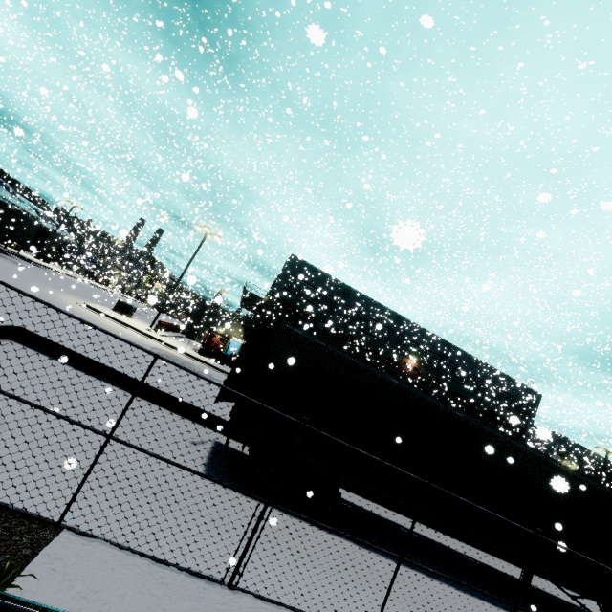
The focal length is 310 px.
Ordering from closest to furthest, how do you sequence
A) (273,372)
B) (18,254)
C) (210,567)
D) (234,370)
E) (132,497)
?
(210,567) → (132,497) → (273,372) → (234,370) → (18,254)

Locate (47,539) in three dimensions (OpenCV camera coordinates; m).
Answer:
(-2.63, 2.38, 3.11)

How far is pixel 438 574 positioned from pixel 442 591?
428cm

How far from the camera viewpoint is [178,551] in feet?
12.8

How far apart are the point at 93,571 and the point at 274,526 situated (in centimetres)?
420

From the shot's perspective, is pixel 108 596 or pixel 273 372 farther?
pixel 273 372

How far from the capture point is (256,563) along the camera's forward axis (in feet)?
14.4

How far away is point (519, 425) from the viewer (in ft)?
139

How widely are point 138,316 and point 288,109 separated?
1251 inches

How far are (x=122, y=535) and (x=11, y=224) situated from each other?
41080 mm

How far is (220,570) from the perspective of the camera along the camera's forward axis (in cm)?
392

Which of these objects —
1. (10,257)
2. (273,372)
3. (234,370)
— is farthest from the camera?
(10,257)

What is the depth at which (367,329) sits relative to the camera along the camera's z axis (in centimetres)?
3947

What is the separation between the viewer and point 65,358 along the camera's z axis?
571cm

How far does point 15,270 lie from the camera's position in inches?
944

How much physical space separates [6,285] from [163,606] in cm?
374

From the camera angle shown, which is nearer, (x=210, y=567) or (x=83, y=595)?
(x=83, y=595)

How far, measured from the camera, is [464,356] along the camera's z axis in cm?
4206

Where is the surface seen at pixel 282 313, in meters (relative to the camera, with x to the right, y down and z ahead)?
(-2.81, 0.86, 36.66)

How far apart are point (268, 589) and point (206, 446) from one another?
5.26 metres

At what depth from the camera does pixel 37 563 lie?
9.04 feet

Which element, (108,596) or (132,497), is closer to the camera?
(108,596)

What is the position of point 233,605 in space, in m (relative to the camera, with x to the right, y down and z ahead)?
(-0.79, 3.30, 3.37)
